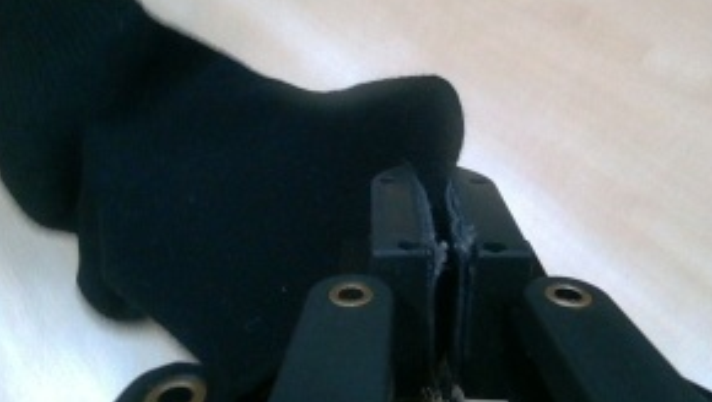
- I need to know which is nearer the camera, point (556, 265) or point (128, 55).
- Point (128, 55) is in front.
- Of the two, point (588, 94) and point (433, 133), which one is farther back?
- The farther one is point (588, 94).
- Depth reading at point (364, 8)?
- Somewhere near 31.9 cm.
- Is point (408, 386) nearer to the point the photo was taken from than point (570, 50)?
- yes
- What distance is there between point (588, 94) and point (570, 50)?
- Around 3.3 cm, point to point.
